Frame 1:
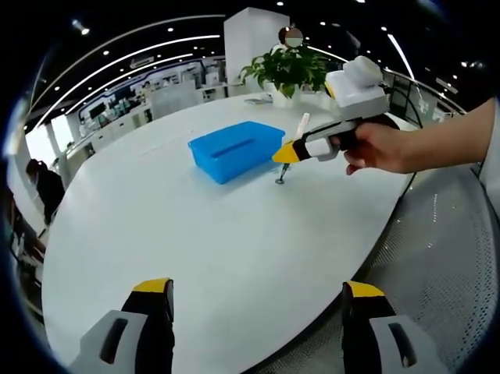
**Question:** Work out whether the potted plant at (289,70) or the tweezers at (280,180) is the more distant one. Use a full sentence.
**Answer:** Comparing how far the potted plant at (289,70) and the tweezers at (280,180) are from the camera, the farther is the potted plant.

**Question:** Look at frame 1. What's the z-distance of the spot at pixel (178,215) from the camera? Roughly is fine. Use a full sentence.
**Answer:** In camera coordinates, the spot at pixel (178,215) has a depth of 24 cm.

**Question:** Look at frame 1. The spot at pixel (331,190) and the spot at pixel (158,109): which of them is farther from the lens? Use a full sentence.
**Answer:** Seen from the camera, of the spot at pixel (331,190) and the spot at pixel (158,109) the further one is the spot at pixel (158,109).

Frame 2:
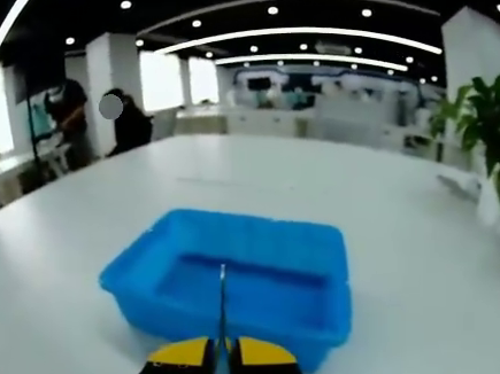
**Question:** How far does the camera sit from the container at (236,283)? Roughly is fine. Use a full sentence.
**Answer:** The distance between the lens and the container at (236,283) is 21 cm.

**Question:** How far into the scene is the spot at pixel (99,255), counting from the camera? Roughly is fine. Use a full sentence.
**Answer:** The spot at pixel (99,255) is at a depth of 25 cm.

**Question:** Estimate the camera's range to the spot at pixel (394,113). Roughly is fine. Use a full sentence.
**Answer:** From where the picture was taken, the spot at pixel (394,113) is about 262 cm away.

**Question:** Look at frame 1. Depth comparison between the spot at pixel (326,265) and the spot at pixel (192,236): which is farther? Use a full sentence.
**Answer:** Between the spot at pixel (192,236) and the spot at pixel (326,265), the one that lies farther from the camera is the spot at pixel (192,236).

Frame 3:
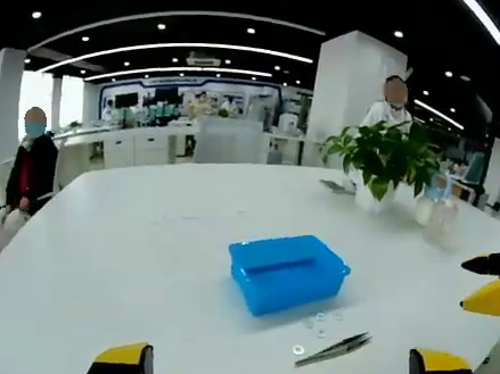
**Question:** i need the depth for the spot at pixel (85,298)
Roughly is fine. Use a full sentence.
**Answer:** The depth of the spot at pixel (85,298) is 30 cm.

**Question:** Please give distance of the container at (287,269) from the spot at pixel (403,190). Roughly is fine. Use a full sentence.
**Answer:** The distance of the container at (287,269) from the spot at pixel (403,190) is about 101 cm.

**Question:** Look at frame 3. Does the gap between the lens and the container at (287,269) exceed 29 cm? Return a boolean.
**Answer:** true

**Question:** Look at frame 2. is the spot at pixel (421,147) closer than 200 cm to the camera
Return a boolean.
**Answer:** false

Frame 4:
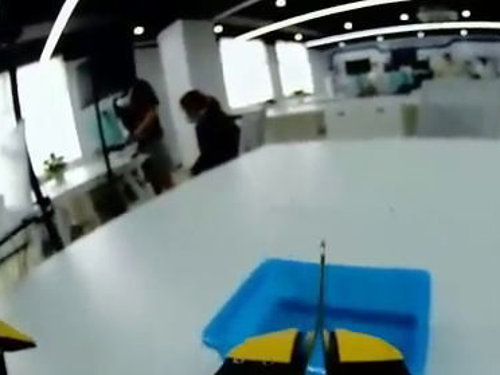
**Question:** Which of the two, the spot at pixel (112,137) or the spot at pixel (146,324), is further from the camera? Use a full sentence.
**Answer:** Comparing how far the spot at pixel (112,137) and the spot at pixel (146,324) are from the camera, the farther is the spot at pixel (112,137).

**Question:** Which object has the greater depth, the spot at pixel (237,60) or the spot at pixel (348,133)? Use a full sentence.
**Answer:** When the spot at pixel (237,60) and the spot at pixel (348,133) are compared by camera distance, the farther is the spot at pixel (237,60).

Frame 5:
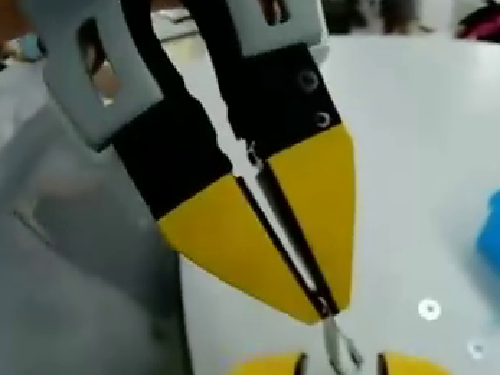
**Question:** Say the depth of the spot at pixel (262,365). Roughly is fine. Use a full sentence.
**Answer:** The distance from the camera to the spot at pixel (262,365) is 8 cm.

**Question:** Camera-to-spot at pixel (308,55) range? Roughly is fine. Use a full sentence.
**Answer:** The distance between the camera and the spot at pixel (308,55) comes out to 7 cm.

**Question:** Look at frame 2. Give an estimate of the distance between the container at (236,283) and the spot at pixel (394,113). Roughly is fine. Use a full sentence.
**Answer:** Between the container at (236,283) and the spot at pixel (394,113), the distance is 322 cm.

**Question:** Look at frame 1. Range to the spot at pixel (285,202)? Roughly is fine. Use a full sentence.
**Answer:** The camera sees the spot at pixel (285,202) at a depth of 25 cm.

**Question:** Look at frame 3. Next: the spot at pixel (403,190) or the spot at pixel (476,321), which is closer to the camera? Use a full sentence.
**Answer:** In the depth comparison of the spot at pixel (403,190) and the spot at pixel (476,321), the closer one is the spot at pixel (476,321).

